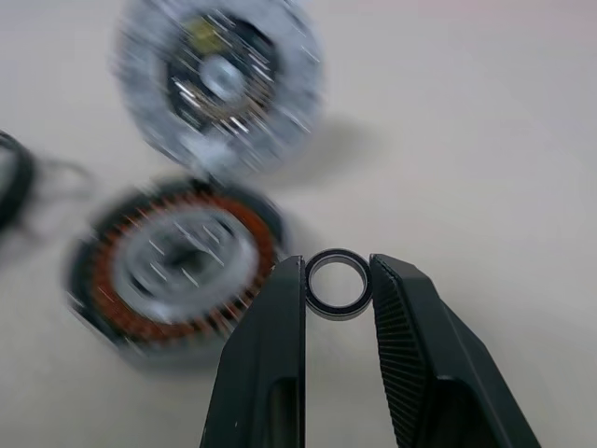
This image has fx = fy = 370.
### Compute the depth of point (269, 24) in camera coordinates. (Unit: centimetres)
Around 16.3 centimetres.

### Compute the depth of point (254, 332) in camera coordinates. (Unit: centimetres)
Around 6.8 centimetres.

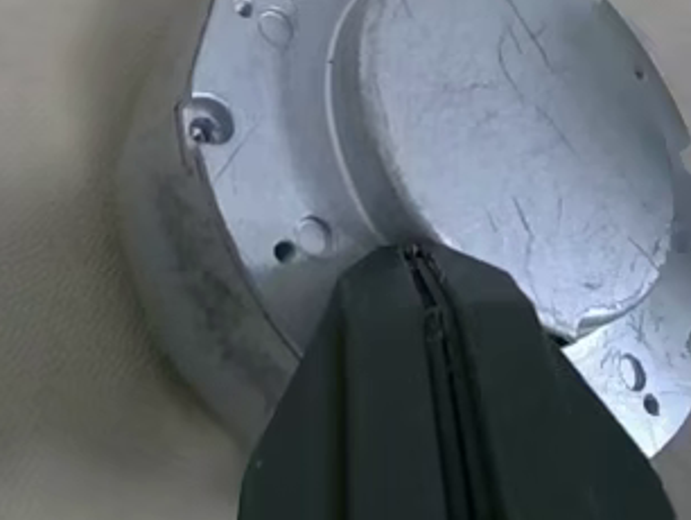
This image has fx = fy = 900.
### Compute the depth of point (385, 252) in camera coordinates. (Unit: centimetres)
Around 10.0 centimetres.

### Compute the depth of point (378, 401) in camera coordinates. (Unit: centimetres)
Around 6.7 centimetres.

